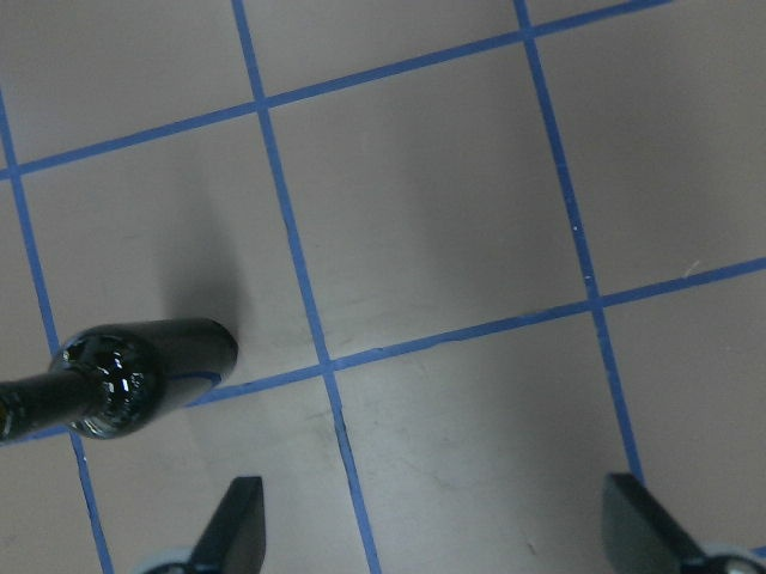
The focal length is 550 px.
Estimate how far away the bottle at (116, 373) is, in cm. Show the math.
Real size ≈ 6.8 cm
Opposite edges: (113, 326), (122, 435)
Size in pixels = √((122 - 113)² + (435 - 326)²) = 109 px
Distance from the camera = focal length · real size / size in pixels = 550 · 6.8 / 109 = 34.3 cm
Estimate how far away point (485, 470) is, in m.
0.482
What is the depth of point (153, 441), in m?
0.500
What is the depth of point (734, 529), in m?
0.470
